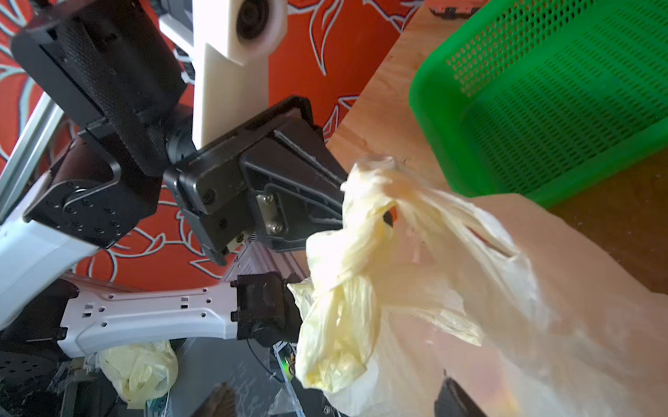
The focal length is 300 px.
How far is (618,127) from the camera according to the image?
334mm

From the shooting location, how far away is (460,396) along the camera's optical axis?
0.270 feet

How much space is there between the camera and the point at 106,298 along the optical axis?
356mm

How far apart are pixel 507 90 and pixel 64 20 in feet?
1.597

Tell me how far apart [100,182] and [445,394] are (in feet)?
0.846

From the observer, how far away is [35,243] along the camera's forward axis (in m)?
0.247

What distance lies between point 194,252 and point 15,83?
401mm

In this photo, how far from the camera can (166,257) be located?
698 mm

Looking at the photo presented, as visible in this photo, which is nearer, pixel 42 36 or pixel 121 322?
pixel 42 36

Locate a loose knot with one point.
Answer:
(349, 261)

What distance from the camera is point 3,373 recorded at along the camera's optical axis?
0.314 metres

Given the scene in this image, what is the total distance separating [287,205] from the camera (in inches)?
6.89

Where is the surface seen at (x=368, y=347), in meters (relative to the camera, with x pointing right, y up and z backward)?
(0.013, -0.050, -0.113)

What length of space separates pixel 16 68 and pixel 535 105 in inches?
29.13

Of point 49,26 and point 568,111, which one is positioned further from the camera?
point 568,111

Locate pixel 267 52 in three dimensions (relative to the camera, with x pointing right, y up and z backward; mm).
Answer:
(-30, 65, -140)

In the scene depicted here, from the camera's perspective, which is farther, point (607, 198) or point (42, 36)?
point (607, 198)

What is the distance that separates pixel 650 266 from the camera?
276mm
